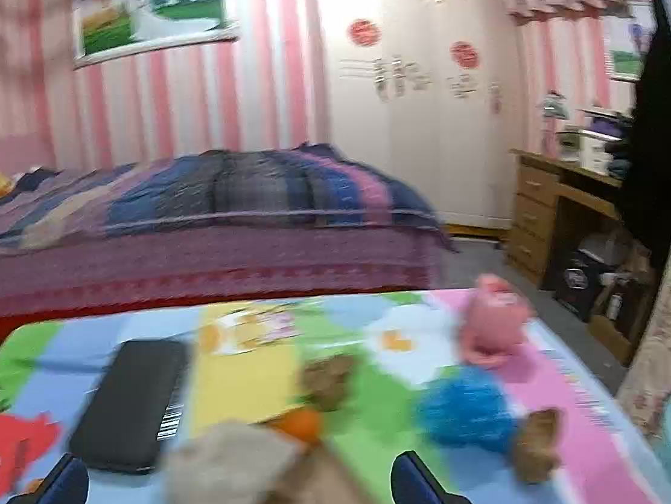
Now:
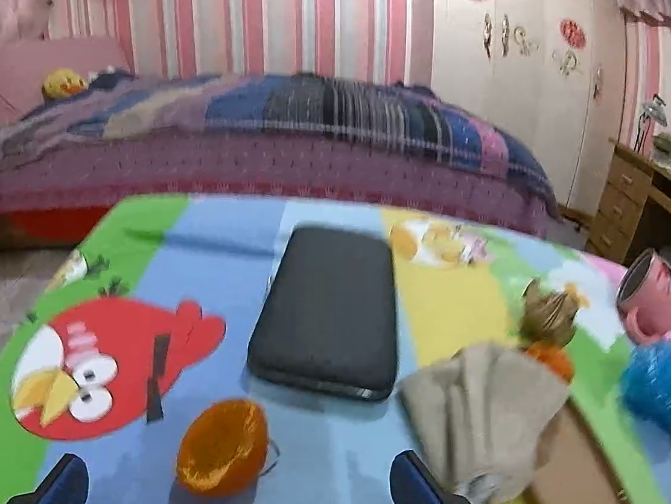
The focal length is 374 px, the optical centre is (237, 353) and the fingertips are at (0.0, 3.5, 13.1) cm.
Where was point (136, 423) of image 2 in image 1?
[3, 497]
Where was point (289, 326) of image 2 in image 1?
[95, 426]
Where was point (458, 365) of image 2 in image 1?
[199, 442]
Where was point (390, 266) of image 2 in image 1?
[181, 364]
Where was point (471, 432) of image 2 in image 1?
[190, 493]
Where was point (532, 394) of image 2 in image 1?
[254, 458]
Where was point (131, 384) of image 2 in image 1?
[4, 472]
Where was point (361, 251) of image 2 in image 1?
[154, 358]
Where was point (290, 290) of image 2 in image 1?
[99, 399]
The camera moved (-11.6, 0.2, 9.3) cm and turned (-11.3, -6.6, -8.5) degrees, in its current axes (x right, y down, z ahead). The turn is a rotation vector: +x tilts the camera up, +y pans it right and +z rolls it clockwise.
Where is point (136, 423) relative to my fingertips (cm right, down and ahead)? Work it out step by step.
Same point in image 1: (3, 497)
Lens distortion: too large to triangulate
Depth by eye ≈ 18.2 cm
Right of the camera ≈ -5.1 cm
Down from the camera ≈ 3.5 cm
Offset = (right, down, depth) - fingertips = (-5.1, 3.5, 18.2) - (0.0, 3.5, 13.1) = (-5.1, 0.0, 5.1) cm
Would closing now pinch that exact spot? no
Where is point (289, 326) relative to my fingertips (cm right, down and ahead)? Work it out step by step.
Same point in image 1: (95, 426)
Lens distortion: too large to triangulate
Depth by eye ≈ 20.5 cm
Right of the camera = (x - centre x) · depth / focal length = (289 - 237) · 20.5 / 374 = 2.9 cm
Down from the camera = (y - centre y) · depth / focal length = (326 - 353) · 20.5 / 374 = -1.5 cm
Offset = (right, down, depth) - fingertips = (2.9, -1.5, 20.5) - (0.0, 3.5, 13.1) = (2.9, -5.0, 7.4) cm
Would closing now pinch that exact spot? no
